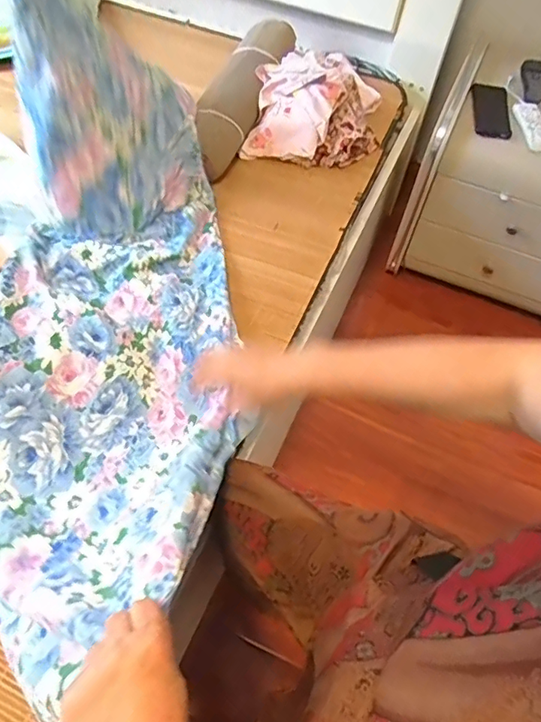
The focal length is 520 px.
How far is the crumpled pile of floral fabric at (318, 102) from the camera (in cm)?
111.6
